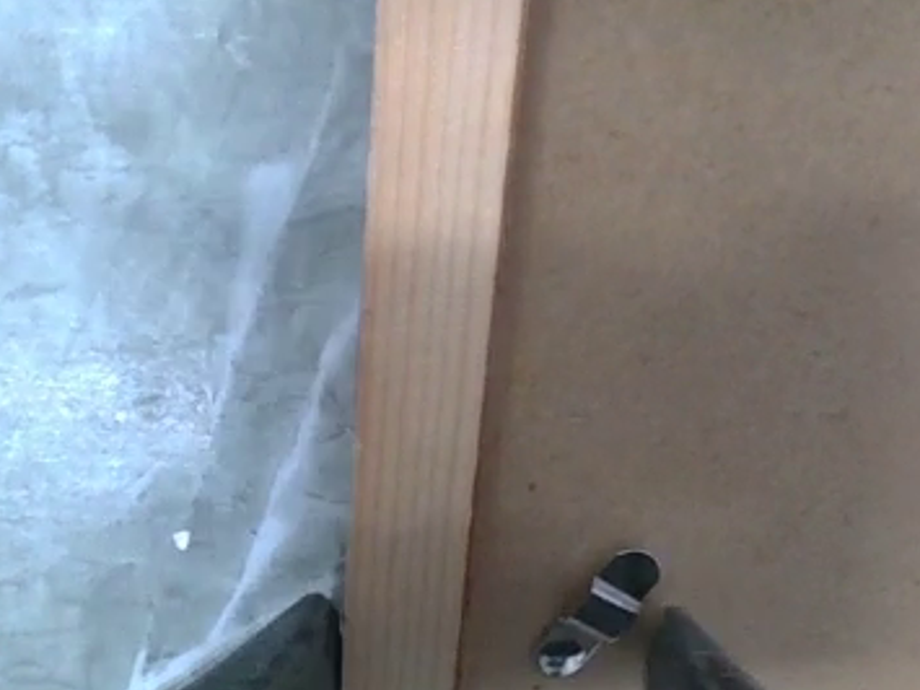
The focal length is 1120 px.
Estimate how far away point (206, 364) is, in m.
0.138
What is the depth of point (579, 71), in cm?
12.5
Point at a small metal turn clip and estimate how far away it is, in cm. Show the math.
Pixel: (597, 610)
Endpoints: (546, 676), (652, 558)
Apparent size = sqrt((652 - 546)^2 + (676 - 558)^2) = 159 px
Actual size ≈ 2.3 cm
Depth = focal length * actual size / apparent size = 1120 * 2.3 / 159 = 16.2 cm
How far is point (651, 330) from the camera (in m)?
0.140
